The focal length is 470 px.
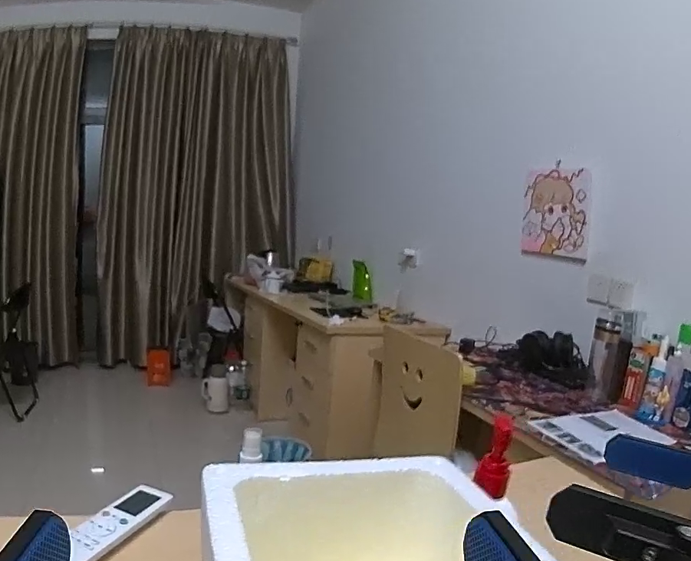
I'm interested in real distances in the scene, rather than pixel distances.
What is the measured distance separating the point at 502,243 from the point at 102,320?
283.8 centimetres

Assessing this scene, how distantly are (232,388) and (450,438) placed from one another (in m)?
2.021

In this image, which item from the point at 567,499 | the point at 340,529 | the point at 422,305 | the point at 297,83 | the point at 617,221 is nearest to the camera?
the point at 567,499

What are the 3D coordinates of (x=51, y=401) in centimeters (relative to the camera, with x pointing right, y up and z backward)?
(-180.3, -69.6, -243.7)

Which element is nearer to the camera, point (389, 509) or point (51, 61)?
point (389, 509)

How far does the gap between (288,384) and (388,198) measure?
1.171 metres

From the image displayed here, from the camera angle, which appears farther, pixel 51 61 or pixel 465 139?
pixel 51 61

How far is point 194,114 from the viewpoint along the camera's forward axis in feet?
11.190

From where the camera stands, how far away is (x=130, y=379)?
10.017 ft

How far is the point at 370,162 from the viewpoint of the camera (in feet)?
8.896

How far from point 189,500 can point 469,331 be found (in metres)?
1.328

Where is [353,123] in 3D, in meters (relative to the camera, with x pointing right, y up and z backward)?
(0.076, 1.009, -2.911)

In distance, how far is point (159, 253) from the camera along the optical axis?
132.52 inches

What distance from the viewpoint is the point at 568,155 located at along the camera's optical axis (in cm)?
145.7

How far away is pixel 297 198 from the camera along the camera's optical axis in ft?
12.384

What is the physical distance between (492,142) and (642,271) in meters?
0.832

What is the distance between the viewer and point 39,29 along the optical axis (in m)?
2.784

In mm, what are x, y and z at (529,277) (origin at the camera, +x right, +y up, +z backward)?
(663, 33, -1619)

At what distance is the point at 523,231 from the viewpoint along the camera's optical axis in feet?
5.418

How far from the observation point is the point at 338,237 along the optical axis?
3.074 meters

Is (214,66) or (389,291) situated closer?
(389,291)

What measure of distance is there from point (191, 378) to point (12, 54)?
2983 millimetres

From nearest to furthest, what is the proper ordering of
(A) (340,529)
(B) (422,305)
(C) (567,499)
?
1. (C) (567,499)
2. (A) (340,529)
3. (B) (422,305)
